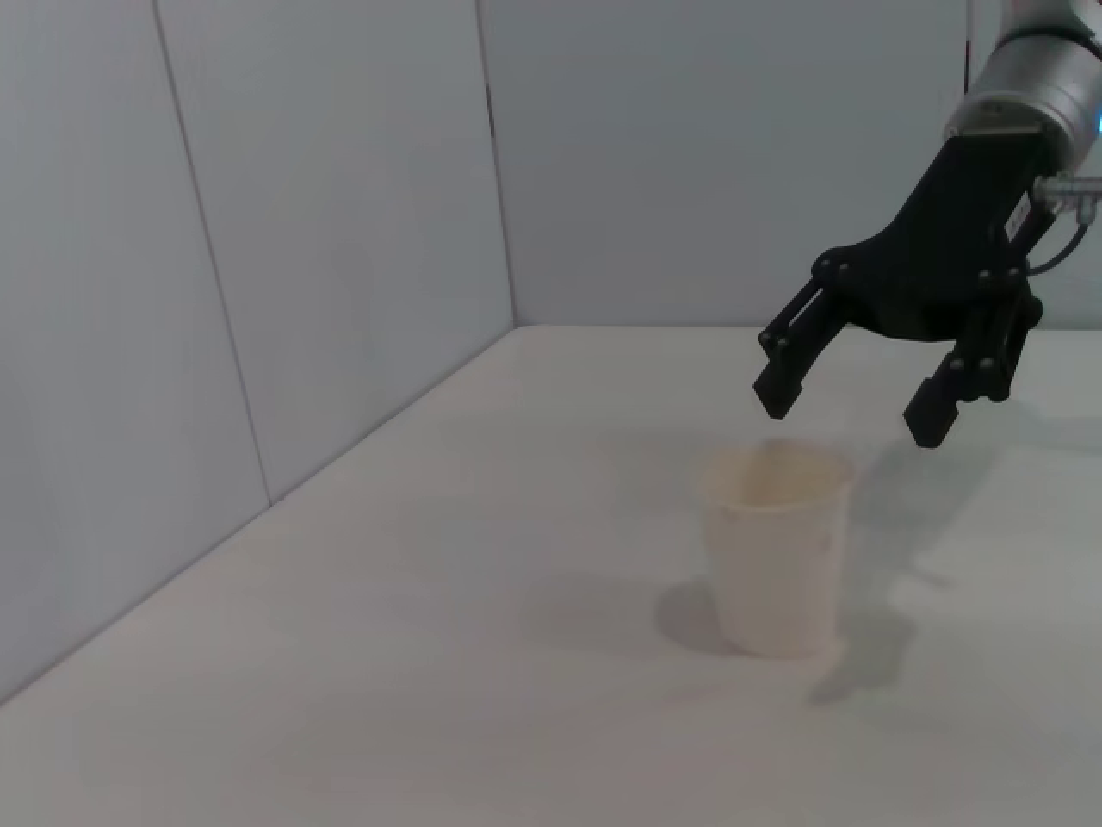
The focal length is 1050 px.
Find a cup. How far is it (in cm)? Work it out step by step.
Location: (786, 550)
Edge pixels: (778, 441), (778, 657)
Size in the image = 657 - 441 = 216 px
Physical size ≈ 9.8 cm
Depth = focal length × physical size / size in the image = 1050 × 9.8 / 216 = 47.6 cm
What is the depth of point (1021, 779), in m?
0.389
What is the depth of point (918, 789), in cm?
38.9
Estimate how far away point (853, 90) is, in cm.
81.1
